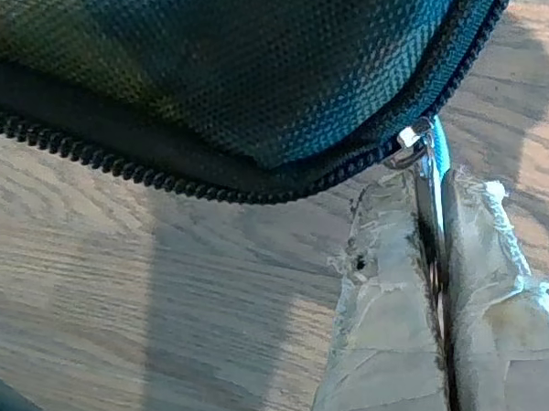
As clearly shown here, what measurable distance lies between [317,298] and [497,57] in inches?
6.05

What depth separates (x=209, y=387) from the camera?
372mm

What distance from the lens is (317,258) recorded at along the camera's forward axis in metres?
0.296

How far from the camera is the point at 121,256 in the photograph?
0.326m

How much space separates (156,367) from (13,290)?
0.298 feet

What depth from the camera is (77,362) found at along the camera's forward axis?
385 millimetres

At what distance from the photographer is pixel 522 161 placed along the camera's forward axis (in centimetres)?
23.9

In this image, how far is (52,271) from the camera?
1.131 ft

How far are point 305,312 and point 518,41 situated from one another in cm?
17.7

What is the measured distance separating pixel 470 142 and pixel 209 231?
136mm

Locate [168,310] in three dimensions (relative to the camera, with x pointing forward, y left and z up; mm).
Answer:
(341, 57, -59)

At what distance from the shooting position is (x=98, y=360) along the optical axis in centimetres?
38.0

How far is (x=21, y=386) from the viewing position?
41.4cm

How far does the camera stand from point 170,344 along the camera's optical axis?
358 mm

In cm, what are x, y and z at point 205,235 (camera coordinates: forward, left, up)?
(30.5, 3.3, -1.5)

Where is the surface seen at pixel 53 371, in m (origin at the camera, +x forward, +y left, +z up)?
(0.396, 0.136, -0.105)
